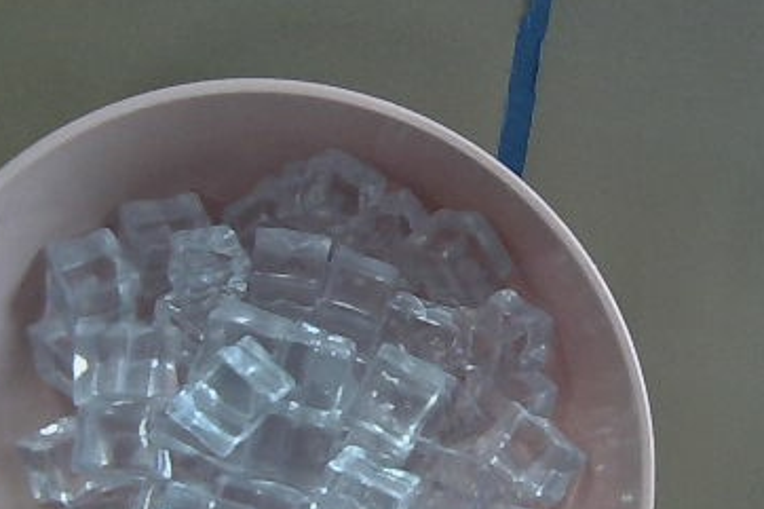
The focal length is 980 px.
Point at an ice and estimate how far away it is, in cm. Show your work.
Location: (222, 404)
Opposite edges: (192, 435), (268, 356)
Size in the image = sqrt((268 - 192)^2 + (435 - 356)^2) = 110 px
Actual size: about 3.2 cm
Depth = focal length * actual size / size in the image = 980 * 3.2 / 110 = 28.5 cm
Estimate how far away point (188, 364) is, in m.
0.286
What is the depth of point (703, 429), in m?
0.347
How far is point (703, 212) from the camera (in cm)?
34.3
